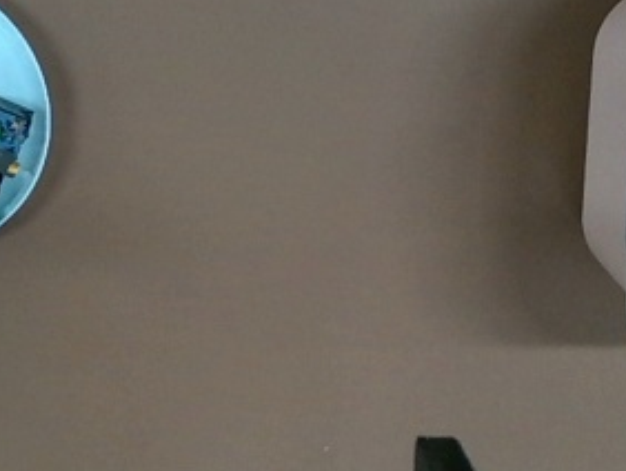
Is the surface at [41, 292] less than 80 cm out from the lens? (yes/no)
yes
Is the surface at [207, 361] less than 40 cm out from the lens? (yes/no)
no
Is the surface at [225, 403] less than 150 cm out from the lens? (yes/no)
yes
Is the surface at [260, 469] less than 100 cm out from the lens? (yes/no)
yes
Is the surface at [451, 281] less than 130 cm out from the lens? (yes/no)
yes
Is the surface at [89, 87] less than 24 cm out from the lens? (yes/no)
no
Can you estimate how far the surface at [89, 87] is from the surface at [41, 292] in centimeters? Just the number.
14.7
